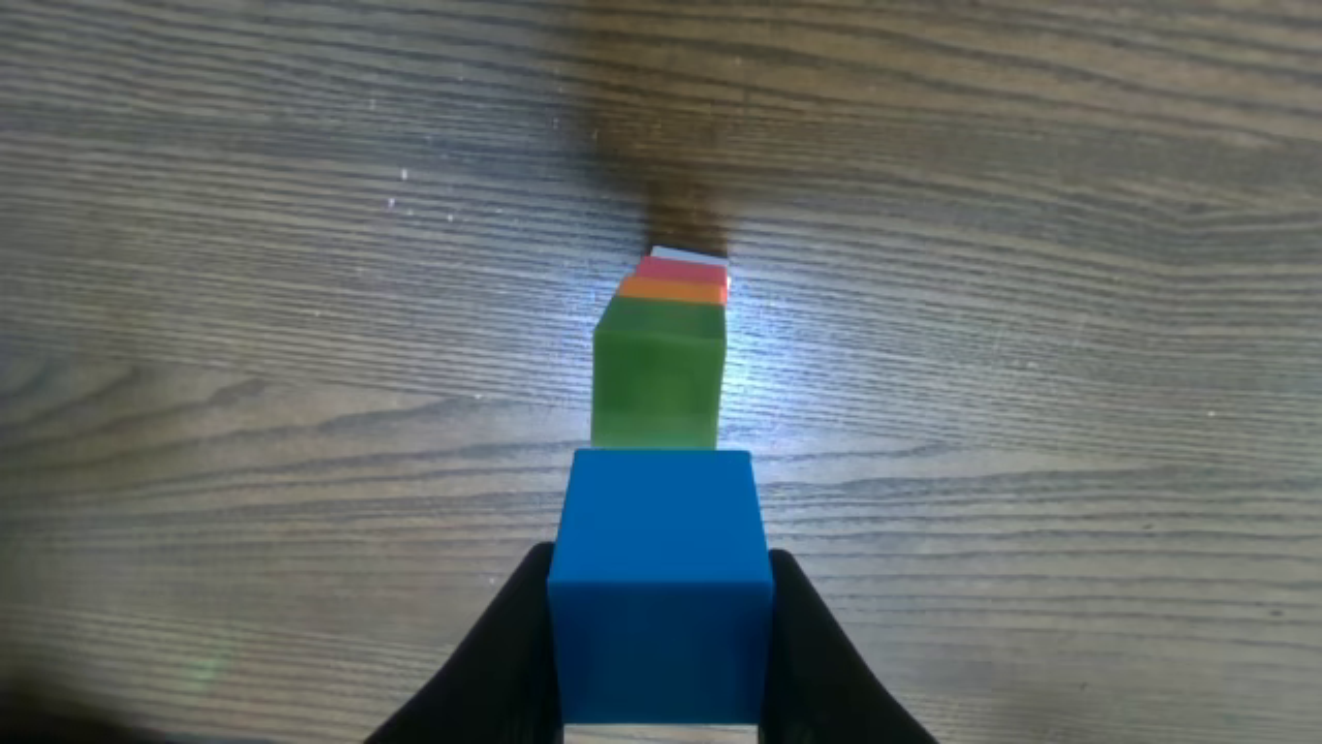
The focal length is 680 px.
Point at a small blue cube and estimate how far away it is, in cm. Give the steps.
Pixel: (657, 585)
Edges: (548, 585), (771, 585)
Size in pixels = 771 - 548 = 223 px
Real size ~ 2.5 cm
Depth = focal length * real size / size in pixels = 680 * 2.5 / 223 = 7.6 cm
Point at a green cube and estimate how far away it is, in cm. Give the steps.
Pixel: (657, 342)
Edges: (593, 372), (721, 375)
Size in pixels = sqrt((721 - 593)**2 + (375 - 372)**2) = 128 px
Real size ~ 2.5 cm
Depth = focal length * real size / size in pixels = 680 * 2.5 / 128 = 13.3 cm
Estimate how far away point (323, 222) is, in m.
0.234
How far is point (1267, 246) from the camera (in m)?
0.216
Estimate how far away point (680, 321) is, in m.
0.142
